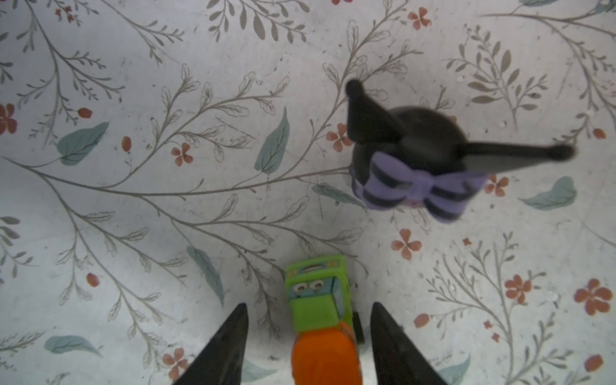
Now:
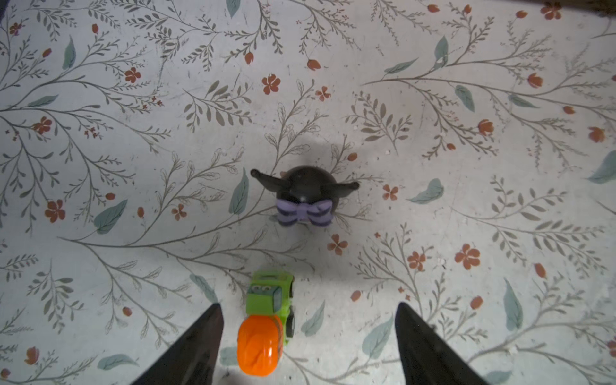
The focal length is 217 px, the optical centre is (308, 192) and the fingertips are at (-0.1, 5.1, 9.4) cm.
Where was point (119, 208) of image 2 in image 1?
[96, 133]
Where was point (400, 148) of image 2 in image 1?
[523, 122]
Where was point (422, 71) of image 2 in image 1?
[576, 11]
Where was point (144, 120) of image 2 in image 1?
[146, 9]
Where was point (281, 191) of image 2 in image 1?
[378, 142]
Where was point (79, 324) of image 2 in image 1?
[24, 284]
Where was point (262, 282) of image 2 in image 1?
[306, 277]
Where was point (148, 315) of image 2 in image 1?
[122, 290]
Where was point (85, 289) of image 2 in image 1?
[36, 239]
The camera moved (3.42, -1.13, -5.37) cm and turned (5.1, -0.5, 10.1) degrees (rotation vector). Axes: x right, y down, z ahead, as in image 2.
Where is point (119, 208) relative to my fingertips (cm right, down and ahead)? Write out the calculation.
In image 1: (96, 133)
Lens distortion: small
Corrected for the turn = (96, 133) rotated by (-5.1, 0.5, -10.1) degrees = (97, 190)
Disparity in x = 97 - 119 = -22 px
Pixels from centre = 97 - 308 = -211 px
Depth = (focal length * move right - pixels from centre * move ahead) / disparity = (217 * 3.42 - (-211) * (-5.37)) / (-22) = (742.14 - 1133.07) / (-22) = -390.93 / (-22) = 17.8 cm
Right of the camera = (x - centre x) * depth / focal length = (119 - 308) * 17.8 / 217 = -15.5 cm
Down from the camera = (y - centre y) * depth / focal length = (208 - 192) * 17.8 / 217 = 1.3 cm
Offset = (right, down, depth) - fingertips = (-15.5, 1.3, 17.8) - (-0.1, 5.1, 9.4) = (-15.4, -3.8, 8.4) cm
Would closing now pinch that exact spot? no
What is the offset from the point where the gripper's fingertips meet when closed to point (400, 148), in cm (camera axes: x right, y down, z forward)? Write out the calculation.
In image 1: (523, 122)
Lens distortion: small
Corrected for the turn = (523, 122) rotated by (-5.1, 0.5, -10.1) degrees = (506, 107)
Disparity in x = 506 - 400 = 106 px
Pixels from centre = 506 - 308 = 198 px
Depth = (focal length * move right - pixels from centre * move ahead) / disparity = (217 * 3.42 - 198 * (-5.37)) / 106 = (742.14 - (-1063.26)) / 106 = 1805.4 / 106 = 17.0 cm
Right of the camera ≈ 7.3 cm
Down from the camera ≈ -3.2 cm
Offset = (right, down, depth) - fingertips = (7.3, -3.2, 17.0) - (-0.1, 5.1, 9.4) = (7.4, -8.3, 7.6) cm
Would closing now pinch that exact spot? no
